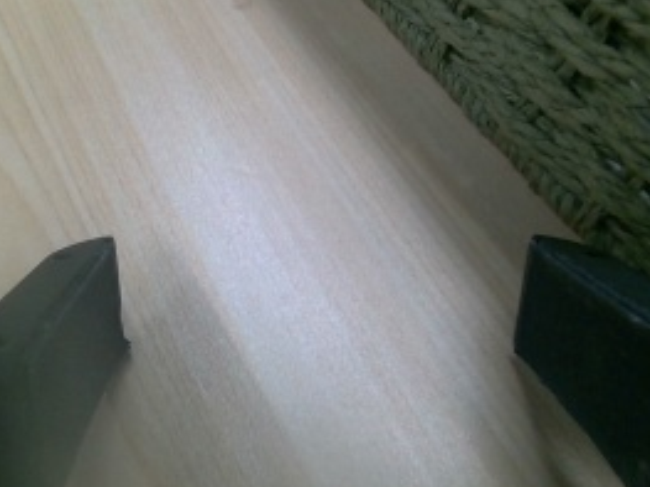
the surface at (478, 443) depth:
3.8 inches.
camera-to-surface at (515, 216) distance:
4.7 inches.
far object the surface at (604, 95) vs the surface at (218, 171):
The surface at (218, 171).
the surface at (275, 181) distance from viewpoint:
4.7 inches.
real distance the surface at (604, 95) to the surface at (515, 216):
1.2 inches.
